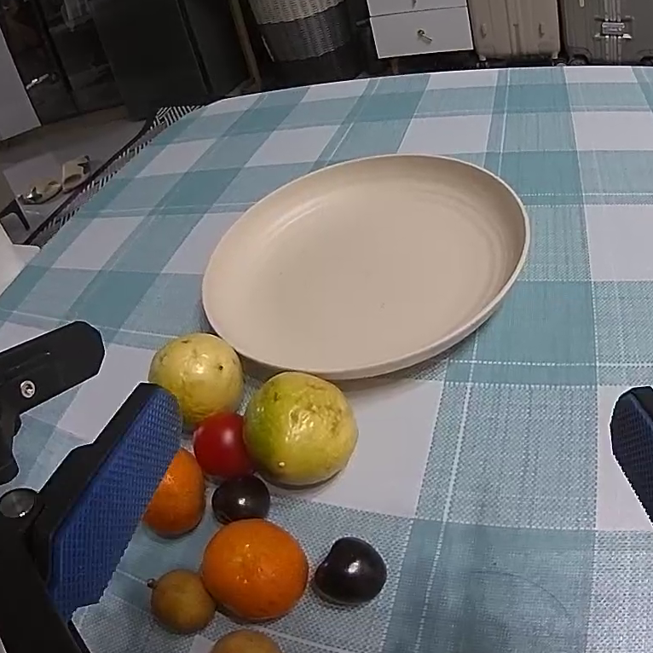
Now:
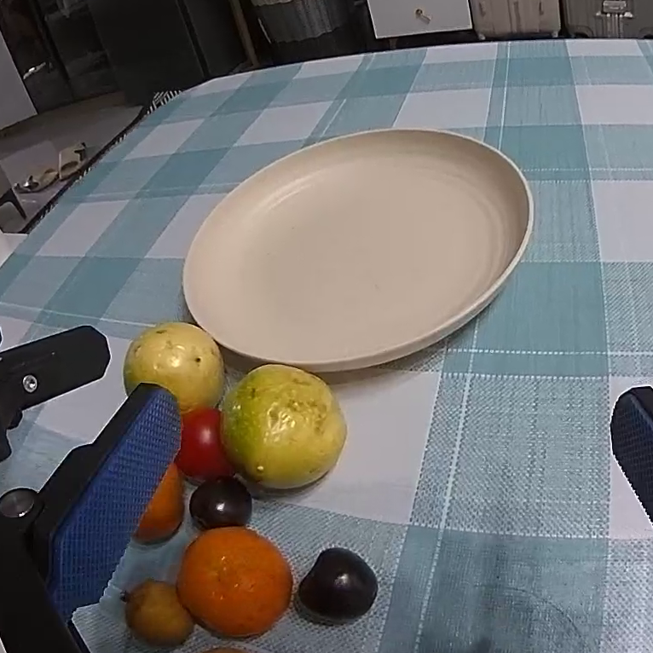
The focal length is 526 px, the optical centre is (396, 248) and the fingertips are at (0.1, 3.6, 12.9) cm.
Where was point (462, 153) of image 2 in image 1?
[463, 178]
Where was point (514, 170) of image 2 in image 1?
[512, 195]
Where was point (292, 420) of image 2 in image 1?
[311, 421]
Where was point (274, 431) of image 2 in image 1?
[295, 431]
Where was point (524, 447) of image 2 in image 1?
[520, 449]
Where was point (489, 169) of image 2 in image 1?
[489, 194]
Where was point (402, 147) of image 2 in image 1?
[407, 171]
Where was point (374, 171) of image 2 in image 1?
[381, 195]
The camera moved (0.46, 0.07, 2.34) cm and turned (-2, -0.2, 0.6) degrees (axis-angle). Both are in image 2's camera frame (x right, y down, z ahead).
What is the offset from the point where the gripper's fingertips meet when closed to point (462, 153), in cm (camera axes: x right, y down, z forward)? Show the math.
Same point in image 1: (463, 178)
Lens distortion: small
Without the rotation = (463, 178) rotated by (2, 0.2, -0.6) degrees = (464, 158)
Parallax in y = 158 - 153 = 5 px, too small to triangulate
Estimated depth ≈ 34.4 cm
Right of the camera ≈ 4.4 cm
Down from the camera ≈ -6.4 cm
From the fingertips = (right, down, depth) - fingertips = (4.4, -6.4, 34.4) - (0.1, 3.6, 12.9) = (4.3, -10.0, 21.5) cm
Is that point where the fingertips would close? no
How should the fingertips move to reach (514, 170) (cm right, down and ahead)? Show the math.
Same point in image 1: (512, 195)
Lens distortion: small
Without the rotation = (512, 195) rotated by (2, 0.2, -0.6) degrees = (514, 175)
Parallax in y = 175 - 170 = 5 px, too small to triangulate
Estimated depth ≈ 30.2 cm
Right of the camera ≈ 7.0 cm
Down from the camera ≈ -4.6 cm
From the fingertips = (right, down, depth) - fingertips = (7.0, -4.6, 30.2) - (0.1, 3.6, 12.9) = (6.9, -8.2, 17.3) cm
Is that point where the fingertips would close? no
